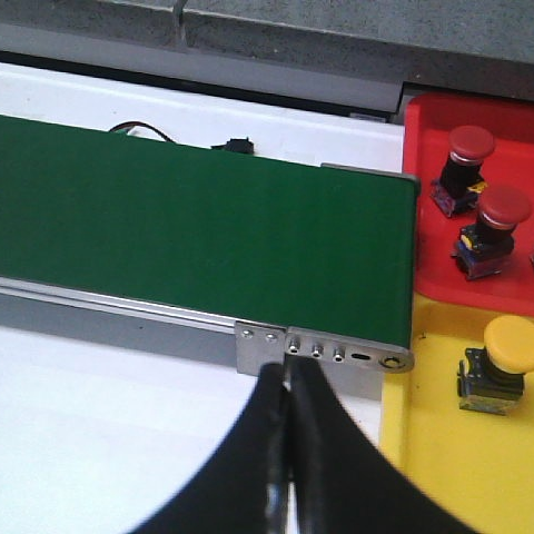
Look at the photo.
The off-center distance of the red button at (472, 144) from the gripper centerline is 5.7 in to the right.
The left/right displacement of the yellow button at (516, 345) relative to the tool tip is 5.3 in to the right.
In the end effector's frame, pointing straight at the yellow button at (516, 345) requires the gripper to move down.
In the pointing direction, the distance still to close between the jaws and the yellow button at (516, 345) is 7.6 in.
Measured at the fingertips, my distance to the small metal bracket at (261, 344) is 9.6 in.
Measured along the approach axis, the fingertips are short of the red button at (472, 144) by 13.8 in.
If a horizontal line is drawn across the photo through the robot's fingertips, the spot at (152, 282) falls above it.
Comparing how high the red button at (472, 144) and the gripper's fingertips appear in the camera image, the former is higher.
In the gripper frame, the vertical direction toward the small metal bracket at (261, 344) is down.
